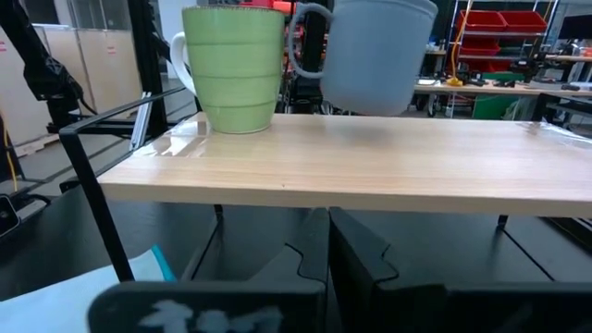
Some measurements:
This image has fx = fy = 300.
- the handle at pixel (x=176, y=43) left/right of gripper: left
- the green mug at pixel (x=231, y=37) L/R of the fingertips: left
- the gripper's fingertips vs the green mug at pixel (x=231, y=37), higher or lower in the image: lower
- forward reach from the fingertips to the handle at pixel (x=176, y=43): 223 mm
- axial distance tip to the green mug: 165 mm
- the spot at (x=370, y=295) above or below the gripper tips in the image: below
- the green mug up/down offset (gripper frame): 69 mm up
